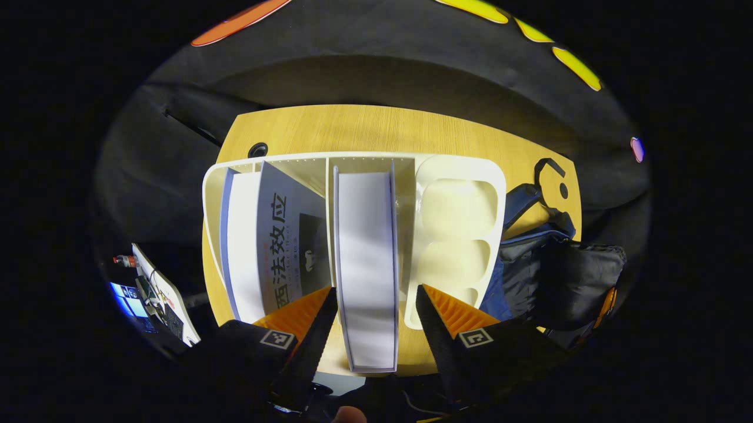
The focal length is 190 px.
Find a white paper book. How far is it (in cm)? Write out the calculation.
Location: (365, 216)
Edges: (335, 270), (397, 268)
Size in pixels = √((397 - 335)² + (270 - 268)²) = 62 px
Actual size ≈ 3.9 cm
Depth = focal length × actual size / size in pixels = 190 × 3.9 / 62 = 12.0 cm
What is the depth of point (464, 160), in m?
0.154
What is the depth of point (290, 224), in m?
0.137
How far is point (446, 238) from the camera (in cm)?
16.8
